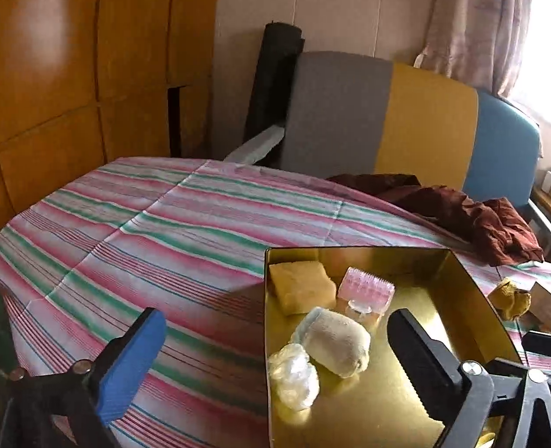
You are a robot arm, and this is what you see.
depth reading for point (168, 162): 63.5 cm
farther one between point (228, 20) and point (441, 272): point (228, 20)
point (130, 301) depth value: 28.2 cm
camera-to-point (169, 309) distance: 28.3 cm
